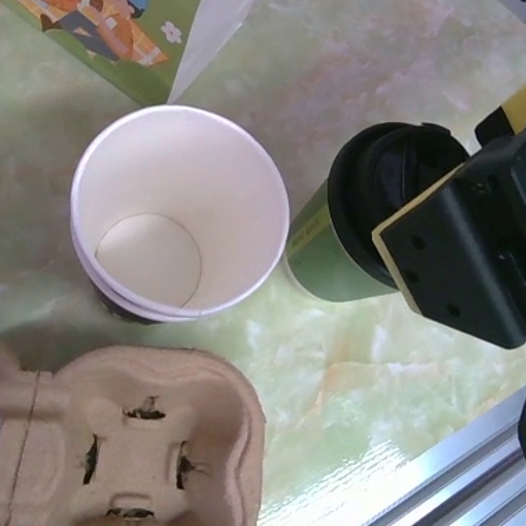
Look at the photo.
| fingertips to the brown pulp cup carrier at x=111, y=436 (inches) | 3 to the left, then 6 down, then 4 forward |
